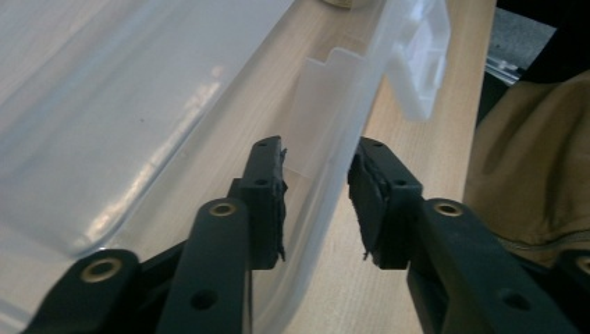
Q1. Which is further off, the spot at pixel [441, 302] or the spot at pixel [68, 118]?
A1. The spot at pixel [68, 118]

Q2. For this photo, is the spot at pixel [228, 152] or the spot at pixel [283, 25] closer to the camera?
A2. The spot at pixel [228, 152]

Q3. Guess how far the spot at pixel [541, 202] is from the lens. Report lengths in cm.
A3. 21.8 cm

Q4. Work out how far the spot at pixel [407, 75] is from the camera's viewpoint. Report lengths in cm.
A4. 12.5 cm

Q5. Quick one: depth of the spot at pixel [208, 66], in cm?
A5. 20.2 cm

Q6. How much distance lies between the spot at pixel [541, 202] and the spot at pixel [208, 66], point to point, in cm?
A6. 25.6 cm

Q7. Next, the distance between the spot at pixel [283, 25] and the spot at pixel [68, 118]. Report lengths in cm.
A7. 15.4 cm

